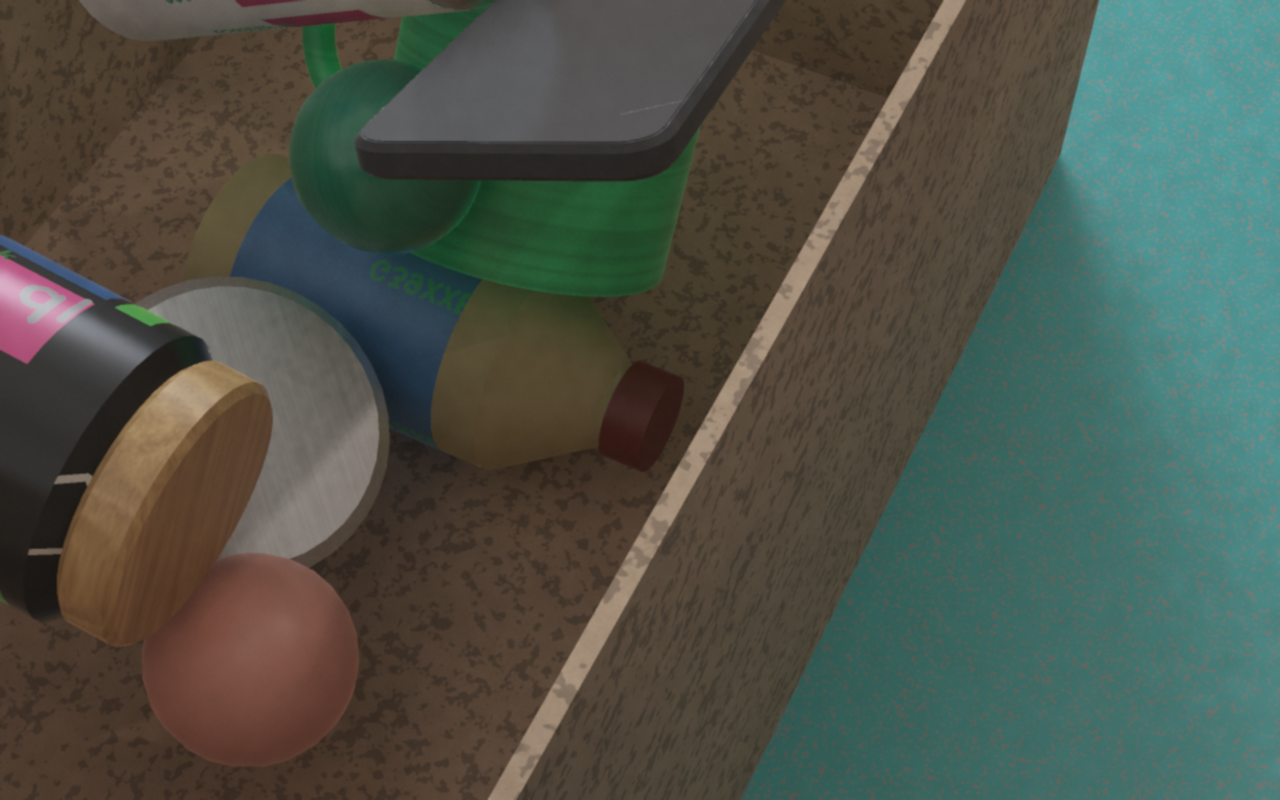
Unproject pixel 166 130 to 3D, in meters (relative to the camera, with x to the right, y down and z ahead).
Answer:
(-0.165, -0.094, 0.662)

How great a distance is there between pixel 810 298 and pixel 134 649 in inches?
11.00

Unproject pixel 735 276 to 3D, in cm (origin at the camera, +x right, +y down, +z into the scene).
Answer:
(3.1, -4.0, 62.2)

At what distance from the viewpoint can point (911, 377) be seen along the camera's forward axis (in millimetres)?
523

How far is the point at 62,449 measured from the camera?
40.6 centimetres

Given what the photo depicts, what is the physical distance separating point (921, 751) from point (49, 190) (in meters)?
0.340

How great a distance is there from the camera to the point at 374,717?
540 millimetres

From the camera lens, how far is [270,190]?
22.17 inches

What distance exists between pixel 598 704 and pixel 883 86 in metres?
0.383

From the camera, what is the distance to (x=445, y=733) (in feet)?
1.762

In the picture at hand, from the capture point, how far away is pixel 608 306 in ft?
2.024

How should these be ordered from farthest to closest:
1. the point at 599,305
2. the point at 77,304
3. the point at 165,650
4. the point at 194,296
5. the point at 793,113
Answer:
1. the point at 793,113
2. the point at 599,305
3. the point at 194,296
4. the point at 165,650
5. the point at 77,304

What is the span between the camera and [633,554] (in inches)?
12.64

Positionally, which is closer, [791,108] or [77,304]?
[77,304]

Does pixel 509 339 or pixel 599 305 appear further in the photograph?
pixel 599 305

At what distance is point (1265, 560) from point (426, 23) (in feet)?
0.952

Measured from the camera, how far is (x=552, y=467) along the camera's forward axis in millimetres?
584
